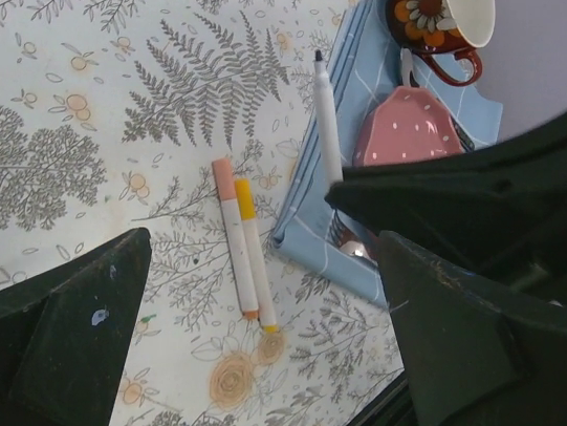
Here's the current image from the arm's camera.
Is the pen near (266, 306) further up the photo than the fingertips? No.
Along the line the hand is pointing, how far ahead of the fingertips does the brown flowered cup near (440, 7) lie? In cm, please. About 29.0 centimetres.
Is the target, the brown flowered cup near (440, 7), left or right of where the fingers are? Right.
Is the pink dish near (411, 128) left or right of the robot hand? Right.
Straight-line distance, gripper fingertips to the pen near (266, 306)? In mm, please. About 187 millimetres.
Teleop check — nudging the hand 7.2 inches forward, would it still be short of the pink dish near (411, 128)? Yes.
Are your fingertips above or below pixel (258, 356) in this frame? Above.
